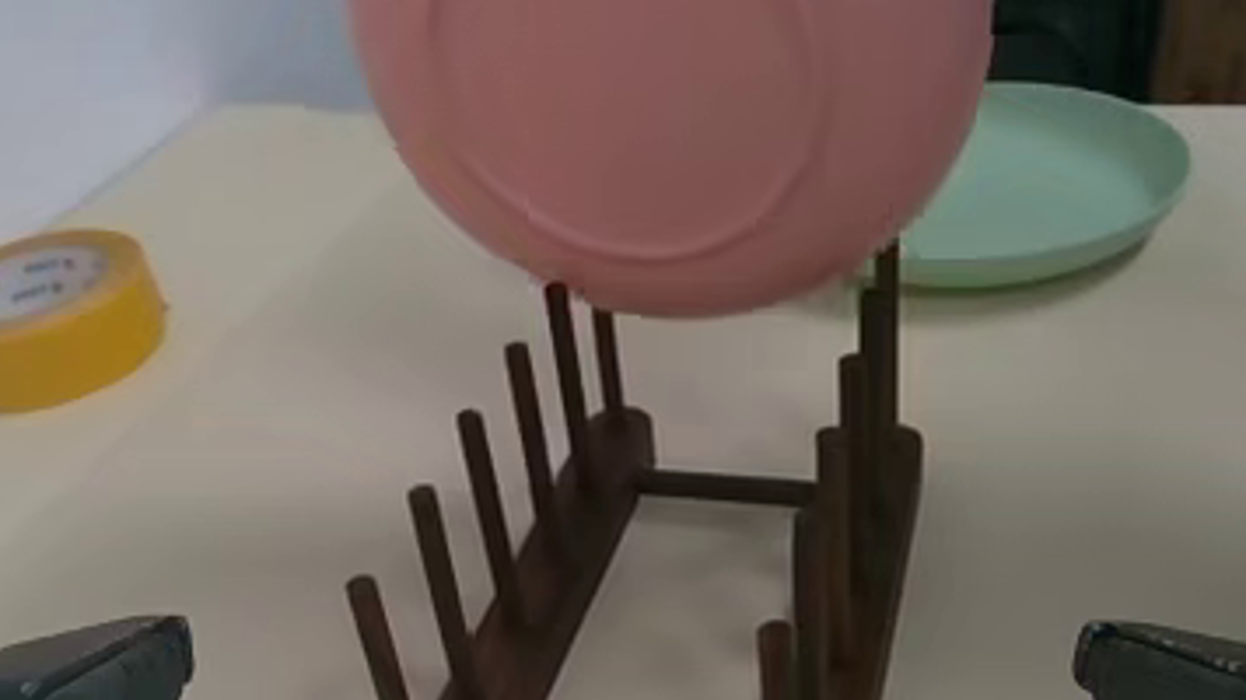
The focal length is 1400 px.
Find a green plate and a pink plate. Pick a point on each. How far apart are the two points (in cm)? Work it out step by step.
Green plate: pixel (1069, 173), depth ≈ 60.7 cm
Pink plate: pixel (673, 47), depth ≈ 33.6 cm
Difference in the image plane ≈ 20.8 cm
Depth difference = 60.7 - 33.6 = 27.1 cm
Total distance = √(difference in the image plane² + depth difference²) = √(20.8² + 27.1²) = 34.2 cm
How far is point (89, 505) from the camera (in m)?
0.510
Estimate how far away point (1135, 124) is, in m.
0.603
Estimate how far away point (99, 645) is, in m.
0.091
